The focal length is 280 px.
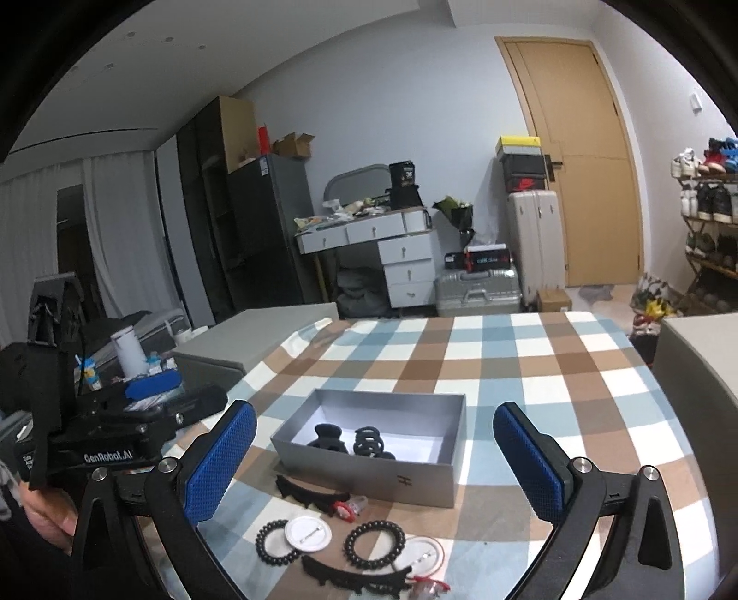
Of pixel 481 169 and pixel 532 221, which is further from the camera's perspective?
pixel 481 169

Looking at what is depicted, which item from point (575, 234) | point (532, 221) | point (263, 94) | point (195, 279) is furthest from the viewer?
point (195, 279)

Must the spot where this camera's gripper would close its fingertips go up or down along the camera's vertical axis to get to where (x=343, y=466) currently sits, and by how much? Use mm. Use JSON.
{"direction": "down", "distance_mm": 94}

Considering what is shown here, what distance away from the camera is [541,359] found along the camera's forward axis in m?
0.40

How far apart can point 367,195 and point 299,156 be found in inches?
28.39

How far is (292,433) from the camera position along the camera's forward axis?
0.29 metres

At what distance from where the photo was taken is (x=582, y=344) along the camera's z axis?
39.9 cm

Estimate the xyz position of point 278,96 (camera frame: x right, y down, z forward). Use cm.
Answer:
(-94.5, -216.5, 199.7)

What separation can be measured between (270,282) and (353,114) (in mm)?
1576

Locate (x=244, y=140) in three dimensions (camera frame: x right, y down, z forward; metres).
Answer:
(-1.243, -1.697, 2.077)

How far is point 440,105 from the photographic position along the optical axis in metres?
1.67

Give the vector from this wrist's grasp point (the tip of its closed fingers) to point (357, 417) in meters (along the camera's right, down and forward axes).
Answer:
(-0.024, 0.081, 0.202)

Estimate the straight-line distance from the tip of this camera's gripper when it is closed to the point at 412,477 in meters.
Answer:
0.12

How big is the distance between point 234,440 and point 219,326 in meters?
0.90

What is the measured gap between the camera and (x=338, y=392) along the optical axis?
32.8 centimetres

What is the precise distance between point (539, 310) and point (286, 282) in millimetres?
1788

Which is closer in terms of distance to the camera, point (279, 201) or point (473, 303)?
point (473, 303)

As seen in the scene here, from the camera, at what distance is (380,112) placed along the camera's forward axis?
6.011 feet

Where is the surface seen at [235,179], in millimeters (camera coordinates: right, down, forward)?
(-1174, -1168, 1940)

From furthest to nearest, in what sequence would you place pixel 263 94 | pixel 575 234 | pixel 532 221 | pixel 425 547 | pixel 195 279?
pixel 195 279, pixel 263 94, pixel 575 234, pixel 532 221, pixel 425 547

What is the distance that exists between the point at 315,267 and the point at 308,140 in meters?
1.17

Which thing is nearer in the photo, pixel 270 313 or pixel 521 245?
pixel 270 313

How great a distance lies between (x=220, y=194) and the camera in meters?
2.16

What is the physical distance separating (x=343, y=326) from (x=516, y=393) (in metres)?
0.46

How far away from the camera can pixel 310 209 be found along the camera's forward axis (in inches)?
89.88

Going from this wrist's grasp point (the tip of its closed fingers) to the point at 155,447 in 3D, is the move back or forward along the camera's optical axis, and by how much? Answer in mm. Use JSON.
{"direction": "back", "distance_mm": 40}

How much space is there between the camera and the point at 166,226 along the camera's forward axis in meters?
2.46
